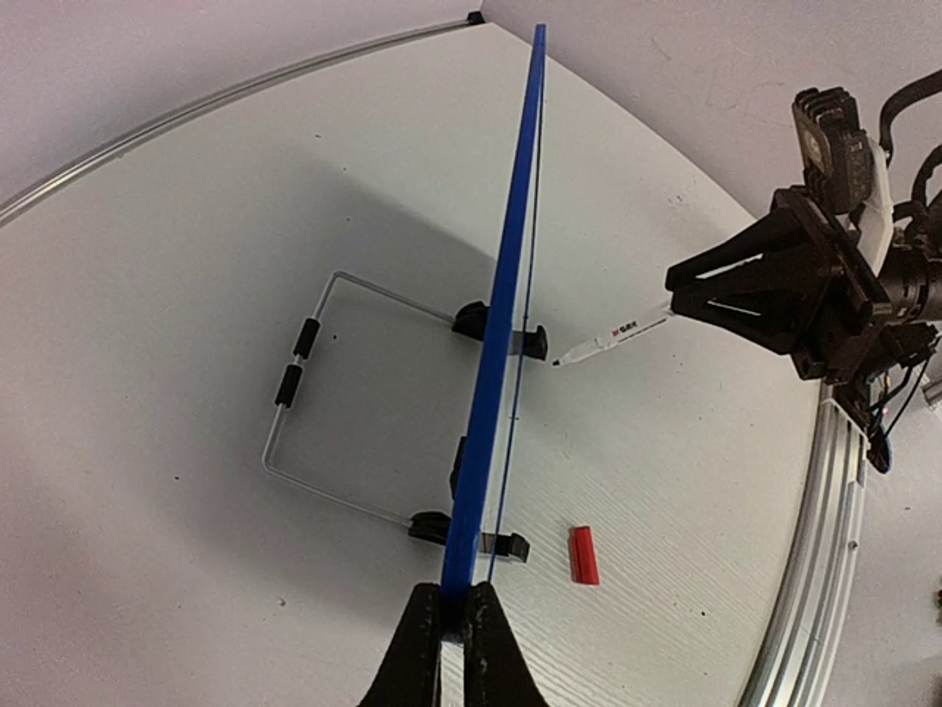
> Can you confirm the white marker lies to the right of the end effector? Return JSON.
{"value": true}
> As seen by the hand camera, should the hand move up or down to line up on the thin blue-framed whiteboard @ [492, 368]? Return JSON.
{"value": "up"}
> L/R offset to the thin blue-framed whiteboard from the tips? I need it in mm. A rough figure will do. Return JSON. Use signs: + is left.
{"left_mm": -7}
> how far ahead of the gripper tips is the thin blue-framed whiteboard along its axis
I need it in mm. A rough figure will do. Return JSON.
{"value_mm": 35}
